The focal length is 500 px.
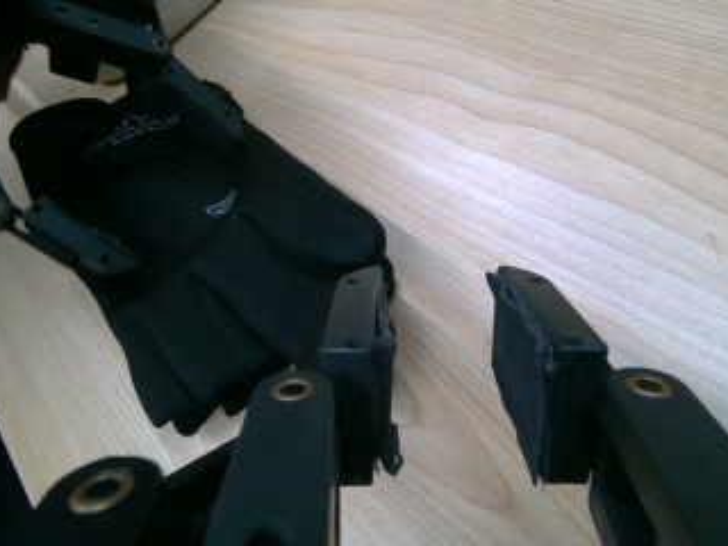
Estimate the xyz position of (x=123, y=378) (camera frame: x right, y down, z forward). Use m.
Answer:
(-0.096, 0.042, 0.204)

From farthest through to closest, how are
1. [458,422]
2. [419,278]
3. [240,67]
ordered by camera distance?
[240,67] → [419,278] → [458,422]

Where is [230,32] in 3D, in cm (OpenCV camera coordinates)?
(-7.8, -14.1, 29.6)

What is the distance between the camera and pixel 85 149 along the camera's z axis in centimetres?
23.0

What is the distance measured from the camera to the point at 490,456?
0.14 meters

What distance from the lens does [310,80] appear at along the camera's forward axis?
0.822ft

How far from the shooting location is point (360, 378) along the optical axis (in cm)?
7.3

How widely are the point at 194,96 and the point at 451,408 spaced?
160 mm

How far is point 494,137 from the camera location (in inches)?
7.68

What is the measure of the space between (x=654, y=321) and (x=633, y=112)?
0.273ft

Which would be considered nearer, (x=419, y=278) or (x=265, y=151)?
(x=419, y=278)

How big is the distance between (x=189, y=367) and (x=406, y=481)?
3.24 inches

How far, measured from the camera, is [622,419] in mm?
62

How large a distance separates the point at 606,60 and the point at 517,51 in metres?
0.04

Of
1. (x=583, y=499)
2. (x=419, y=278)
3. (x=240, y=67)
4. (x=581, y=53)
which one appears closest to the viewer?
(x=583, y=499)

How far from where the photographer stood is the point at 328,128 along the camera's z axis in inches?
9.05

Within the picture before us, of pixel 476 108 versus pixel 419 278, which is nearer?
pixel 419 278

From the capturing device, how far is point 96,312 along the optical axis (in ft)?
0.74

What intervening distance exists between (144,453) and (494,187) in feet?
0.53

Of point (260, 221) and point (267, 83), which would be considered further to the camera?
point (267, 83)

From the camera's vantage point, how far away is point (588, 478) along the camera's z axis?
0.242 ft

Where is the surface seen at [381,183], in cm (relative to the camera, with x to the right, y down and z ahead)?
(0.7, -3.7, 20.4)

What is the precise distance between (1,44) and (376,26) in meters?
0.16
